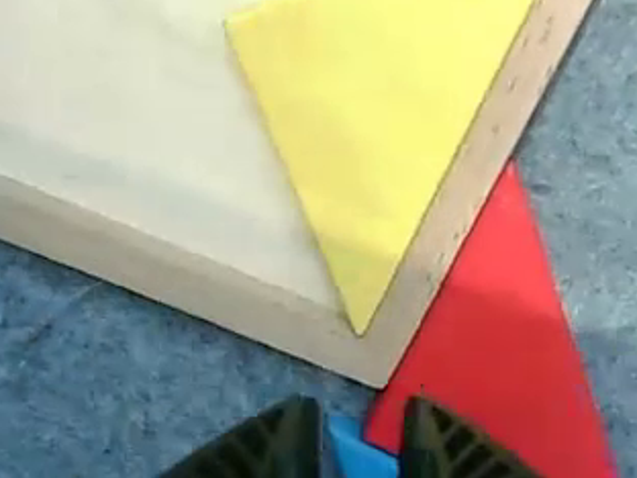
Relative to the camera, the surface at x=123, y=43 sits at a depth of 17.5 cm.
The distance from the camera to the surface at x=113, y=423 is 20.7 cm.
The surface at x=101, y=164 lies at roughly 18.3 cm from the camera.
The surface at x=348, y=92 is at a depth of 16.8 cm.
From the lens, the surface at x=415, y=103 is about 16.7 cm away.
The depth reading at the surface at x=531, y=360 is 18.3 cm.
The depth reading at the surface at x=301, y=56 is 16.8 cm.
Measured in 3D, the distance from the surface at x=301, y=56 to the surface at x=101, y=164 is 4.6 cm.
